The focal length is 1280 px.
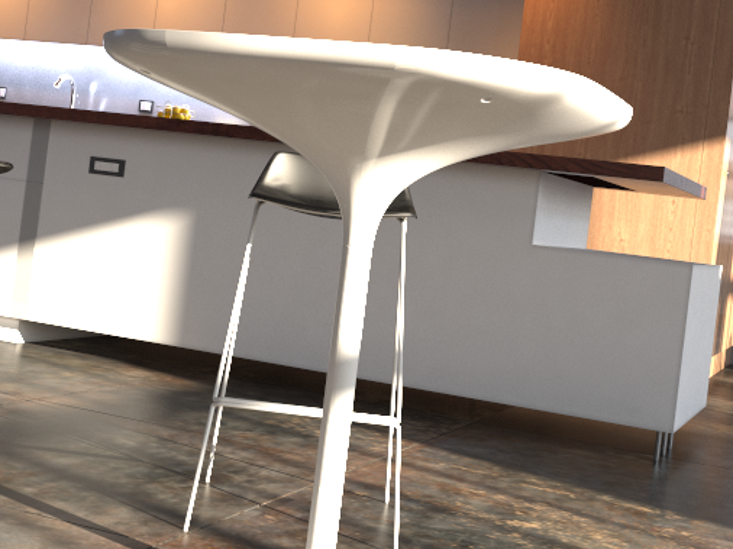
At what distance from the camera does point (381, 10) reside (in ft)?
24.3

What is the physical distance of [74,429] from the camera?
143 inches

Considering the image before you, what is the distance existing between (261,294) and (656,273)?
144cm

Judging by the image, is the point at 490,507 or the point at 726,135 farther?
the point at 726,135

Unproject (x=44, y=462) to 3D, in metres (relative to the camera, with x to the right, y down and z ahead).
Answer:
(-0.79, 0.46, 3.17)

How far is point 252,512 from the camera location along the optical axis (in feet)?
9.65

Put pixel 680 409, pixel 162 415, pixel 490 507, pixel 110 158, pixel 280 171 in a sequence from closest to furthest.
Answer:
pixel 280 171, pixel 490 507, pixel 162 415, pixel 680 409, pixel 110 158

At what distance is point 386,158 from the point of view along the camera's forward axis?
6.88 ft

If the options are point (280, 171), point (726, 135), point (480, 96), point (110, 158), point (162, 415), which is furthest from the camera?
point (726, 135)

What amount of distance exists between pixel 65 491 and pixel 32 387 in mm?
1378

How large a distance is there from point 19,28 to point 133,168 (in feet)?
12.6

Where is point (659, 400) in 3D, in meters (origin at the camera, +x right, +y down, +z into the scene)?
(0.96, 0.41, 4.23)

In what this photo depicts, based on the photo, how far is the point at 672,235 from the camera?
20.6ft

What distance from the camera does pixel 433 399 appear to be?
509 cm

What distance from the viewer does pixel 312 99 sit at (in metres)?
1.94

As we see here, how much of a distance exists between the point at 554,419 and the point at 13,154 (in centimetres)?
239

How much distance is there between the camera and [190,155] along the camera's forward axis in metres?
4.86

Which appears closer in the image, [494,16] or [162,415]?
[162,415]

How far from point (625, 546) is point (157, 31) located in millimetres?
1782

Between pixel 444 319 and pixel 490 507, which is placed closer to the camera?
pixel 490 507

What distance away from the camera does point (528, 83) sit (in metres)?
1.80

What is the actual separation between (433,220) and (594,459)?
984 millimetres

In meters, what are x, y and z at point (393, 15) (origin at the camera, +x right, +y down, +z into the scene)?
(0.16, -1.51, 7.39)
